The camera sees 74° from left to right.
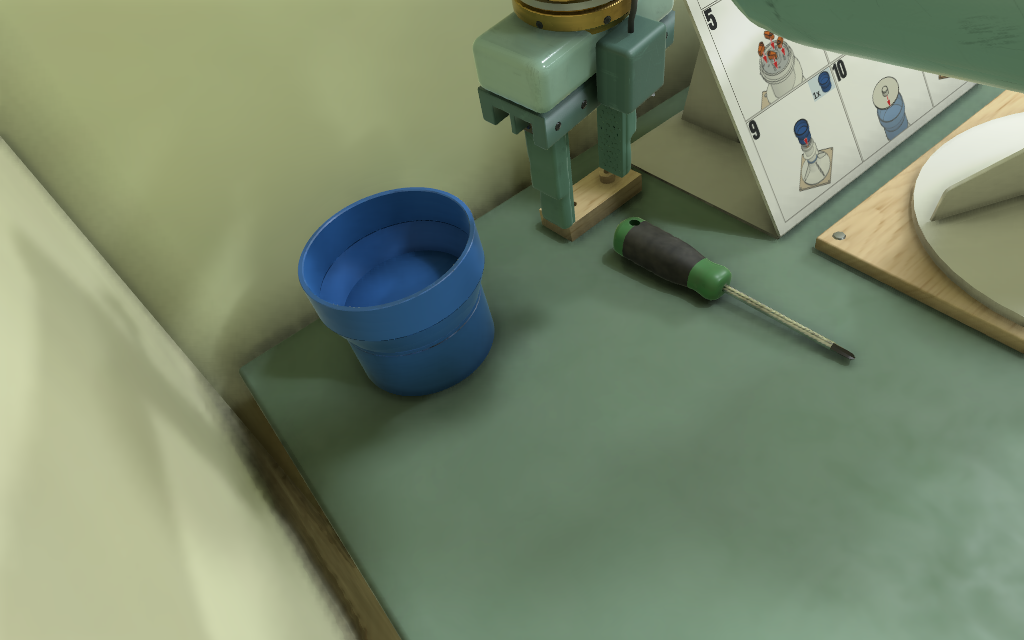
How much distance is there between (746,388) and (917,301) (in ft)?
0.47

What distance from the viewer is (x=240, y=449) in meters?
0.50

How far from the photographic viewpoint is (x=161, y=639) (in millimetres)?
164

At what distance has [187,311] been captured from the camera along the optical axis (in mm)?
544

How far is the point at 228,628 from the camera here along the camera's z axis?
0.707 ft

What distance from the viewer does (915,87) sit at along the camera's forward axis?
0.60 meters

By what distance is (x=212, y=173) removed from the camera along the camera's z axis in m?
0.50

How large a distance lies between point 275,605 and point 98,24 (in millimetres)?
357

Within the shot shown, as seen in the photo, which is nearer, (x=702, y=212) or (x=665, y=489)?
(x=665, y=489)

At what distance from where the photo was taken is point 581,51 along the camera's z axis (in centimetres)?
32.8

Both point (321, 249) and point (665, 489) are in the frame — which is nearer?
point (665, 489)

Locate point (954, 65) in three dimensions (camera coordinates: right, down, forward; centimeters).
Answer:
(7.1, -4.1, 11.0)

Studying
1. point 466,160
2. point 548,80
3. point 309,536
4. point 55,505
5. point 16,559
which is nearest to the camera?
point 16,559

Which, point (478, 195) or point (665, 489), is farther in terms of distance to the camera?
point (478, 195)

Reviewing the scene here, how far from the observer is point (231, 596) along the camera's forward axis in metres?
0.24

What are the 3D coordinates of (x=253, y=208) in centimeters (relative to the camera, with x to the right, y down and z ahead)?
(-20.1, -8.7, 53.3)

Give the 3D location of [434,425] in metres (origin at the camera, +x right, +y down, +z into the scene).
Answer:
(-0.056, 0.076, 0.495)

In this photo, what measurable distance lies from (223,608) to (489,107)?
0.26 meters

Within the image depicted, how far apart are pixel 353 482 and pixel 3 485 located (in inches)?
13.52

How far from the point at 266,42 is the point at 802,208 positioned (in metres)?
0.43

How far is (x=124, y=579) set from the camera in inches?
6.57

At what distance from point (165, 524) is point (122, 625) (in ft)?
0.26

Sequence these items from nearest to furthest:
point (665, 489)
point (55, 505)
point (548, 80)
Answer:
1. point (55, 505)
2. point (548, 80)
3. point (665, 489)
